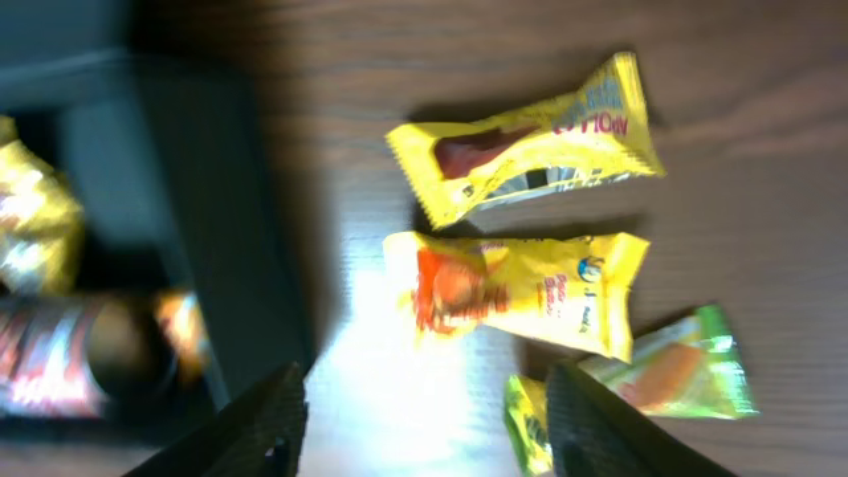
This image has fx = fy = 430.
The yellow-and-red packet at 575,138, left or right of the fingertips, and how much (millimeters)? No need to be exact. Use signs: + is right.
=> +62
how much further does the gripper need to advance to be level with the yellow-and-red packet at 575,138
Report lengths in millimeters. No need to be exact.
=> 103
From the hand camera, give the yellow-and-red packet at 575,138's vertical offset from the gripper centerline. Report lengths in millimeters. No need to be exact. Positive means up.
=> +35
